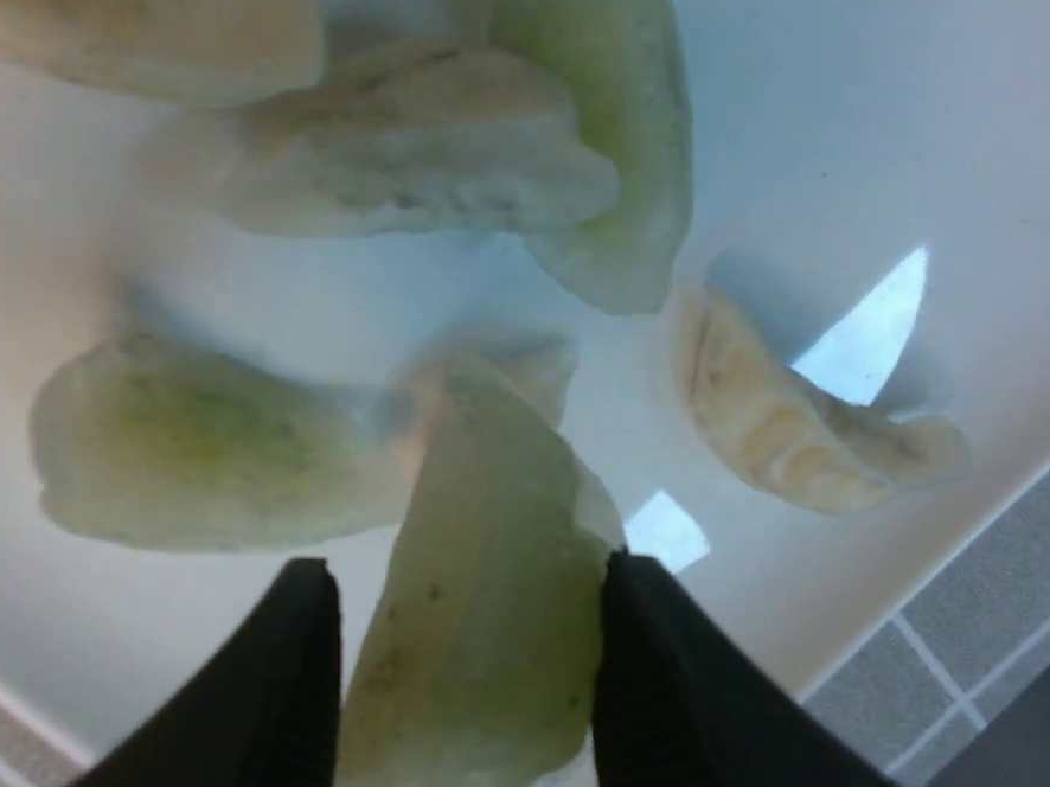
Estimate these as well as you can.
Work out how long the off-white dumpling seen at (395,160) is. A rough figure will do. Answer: 6 cm
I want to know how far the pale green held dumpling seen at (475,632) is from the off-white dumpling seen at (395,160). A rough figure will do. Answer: 7 cm
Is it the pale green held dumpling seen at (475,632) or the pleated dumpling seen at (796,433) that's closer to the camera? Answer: the pale green held dumpling
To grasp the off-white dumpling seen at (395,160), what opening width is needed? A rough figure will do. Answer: 3 cm
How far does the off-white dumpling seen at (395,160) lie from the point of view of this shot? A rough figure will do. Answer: 15 cm
